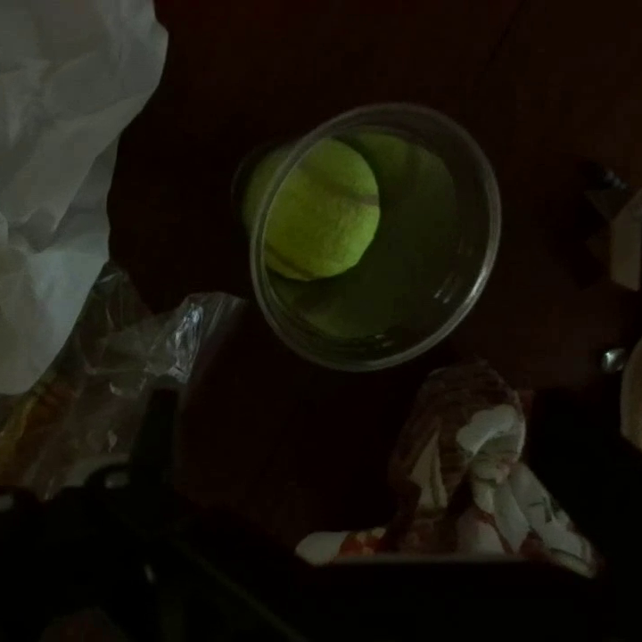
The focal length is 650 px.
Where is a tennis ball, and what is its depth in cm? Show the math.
Pixel: (325, 210)
Endpoints: (262, 220), (379, 198)
Size in pixels = sqrt((379 - 262)**2 + (220 - 198)**2) = 119 px
Actual size ~ 5.0 cm
Depth = focal length * actual size / size in pixels = 650 * 5.0 / 119 = 27.3 cm
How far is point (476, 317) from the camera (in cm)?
38.5
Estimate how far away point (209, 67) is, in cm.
29.8
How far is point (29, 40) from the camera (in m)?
0.238
